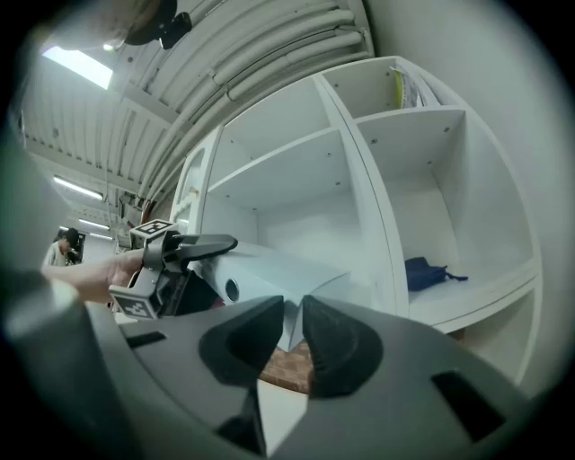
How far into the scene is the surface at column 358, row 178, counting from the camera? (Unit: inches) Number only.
7.0

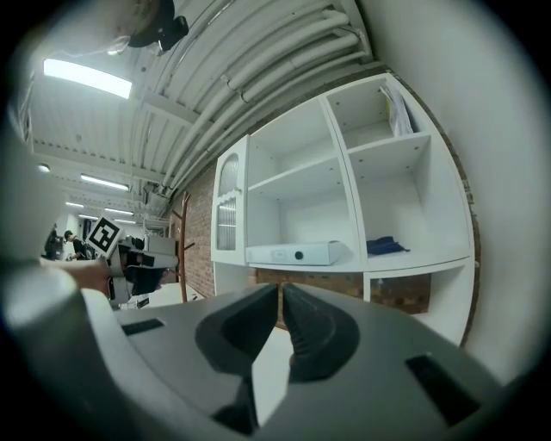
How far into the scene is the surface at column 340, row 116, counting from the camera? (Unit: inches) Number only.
18.5

